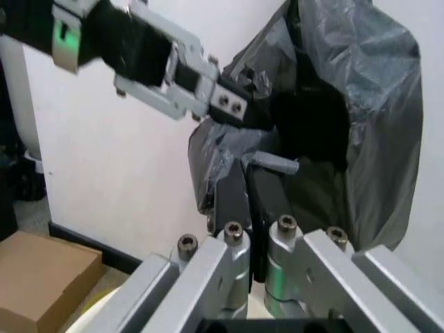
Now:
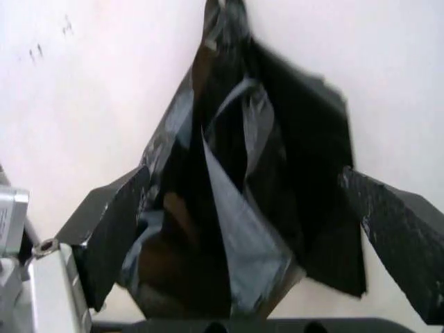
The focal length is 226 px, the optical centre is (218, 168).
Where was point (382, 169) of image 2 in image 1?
[426, 170]
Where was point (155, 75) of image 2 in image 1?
out of view
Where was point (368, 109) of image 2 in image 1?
[431, 105]
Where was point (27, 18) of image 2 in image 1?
out of view
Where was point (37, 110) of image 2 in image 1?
out of view
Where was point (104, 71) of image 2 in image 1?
out of view
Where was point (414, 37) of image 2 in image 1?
out of view
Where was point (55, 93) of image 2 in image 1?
out of view
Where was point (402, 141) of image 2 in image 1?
out of view
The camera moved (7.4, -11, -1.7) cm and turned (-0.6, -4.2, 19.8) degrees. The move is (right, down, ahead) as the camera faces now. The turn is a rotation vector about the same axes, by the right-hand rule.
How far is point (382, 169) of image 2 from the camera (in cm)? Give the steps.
Match in image 1: (426, 170)
Lens distortion: small
With the camera's turn undone = (426, 170) rotated by (0.6, 4.2, -19.8) degrees = (446, 89)
Shift in y = 89 - 169 = -80 px
Pixels from centre = 89 - 168 = -79 px
Depth = (focal length × move down - pixels from centre × move ahead) / shift = (226 × (-11) - (-79) × (-1.7)) / (-80) = (-2486 - 134.3) / (-80) = -2620.3 / (-80) = 32.8 cm
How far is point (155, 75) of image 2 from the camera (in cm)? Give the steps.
Match in image 1: out of view, so can't triangulate
Estimated depth ≈ 40.6 cm
